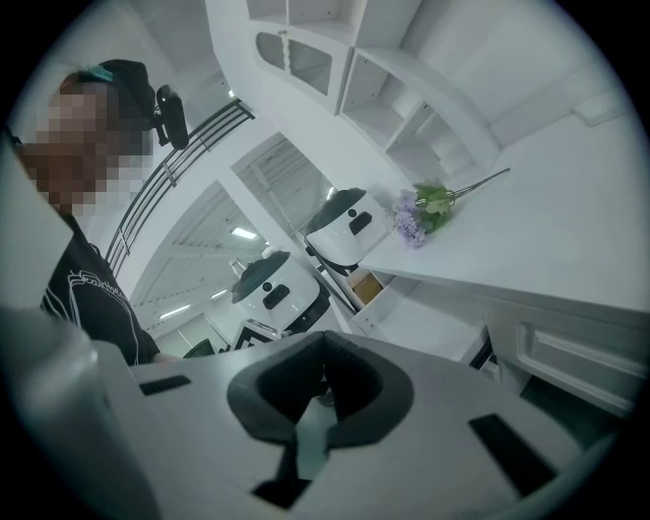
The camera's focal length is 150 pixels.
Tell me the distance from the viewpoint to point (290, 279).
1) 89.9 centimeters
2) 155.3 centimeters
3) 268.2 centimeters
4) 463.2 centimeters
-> 1)
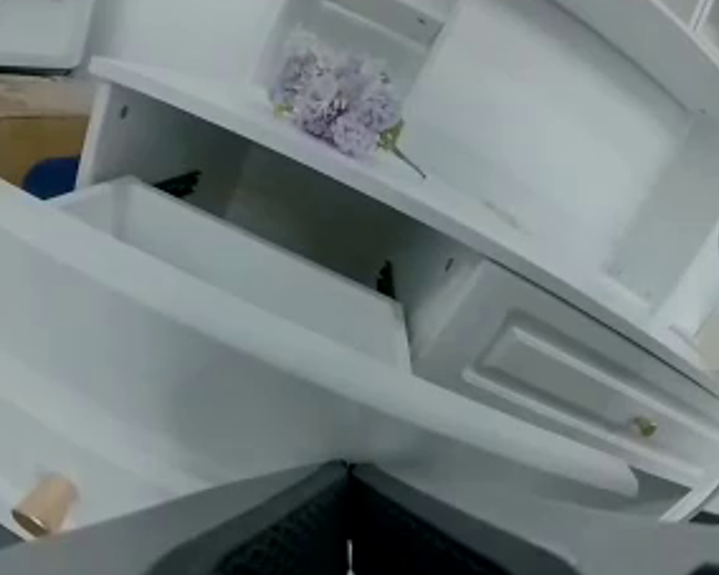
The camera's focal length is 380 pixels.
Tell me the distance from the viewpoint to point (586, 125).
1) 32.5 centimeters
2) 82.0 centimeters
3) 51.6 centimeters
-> 2)
